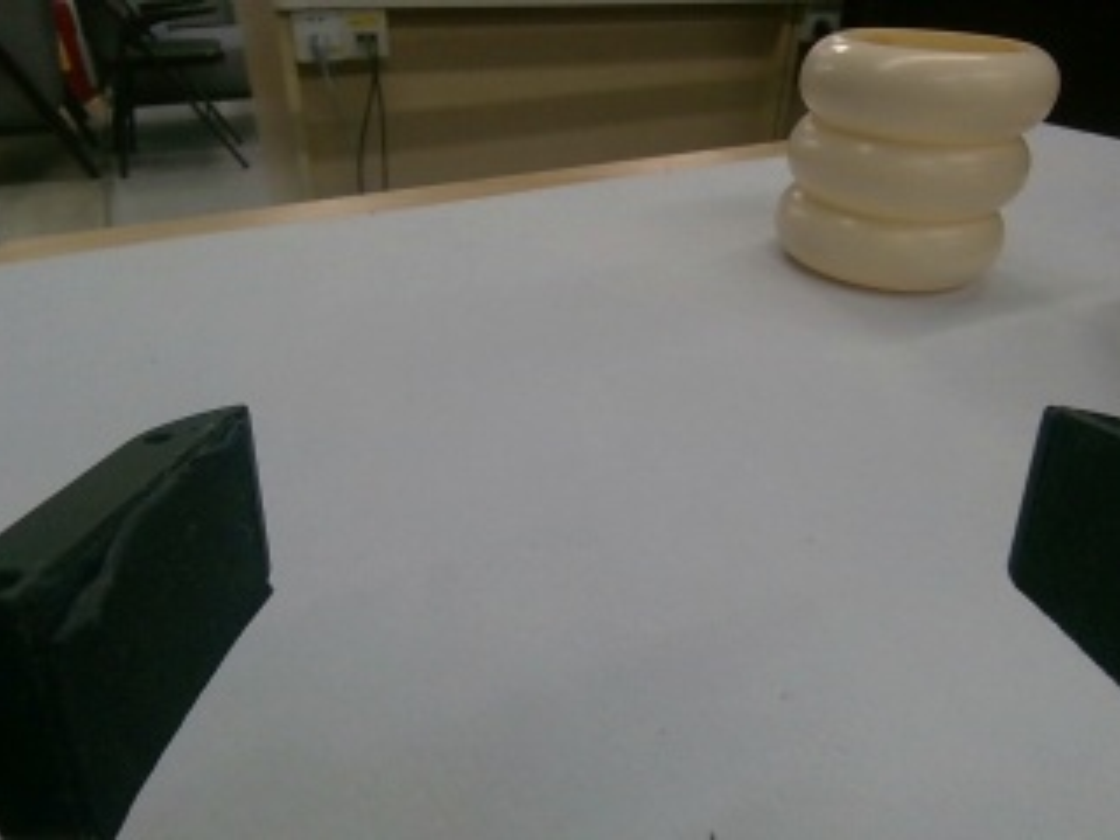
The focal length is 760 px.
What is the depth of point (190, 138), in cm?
331.0
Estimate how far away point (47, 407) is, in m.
0.254
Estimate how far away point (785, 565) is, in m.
0.197
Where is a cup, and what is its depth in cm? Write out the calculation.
Location: (915, 155)
Edge pixels: (789, 138), (1027, 178)
Span in the image = sqrt((1027 - 789)**2 + (178 - 138)**2) = 241 px
Actual span ~ 10.1 cm
Distance = focal length * actual span / span in the image = 760 * 10.1 / 241 = 31.9 cm
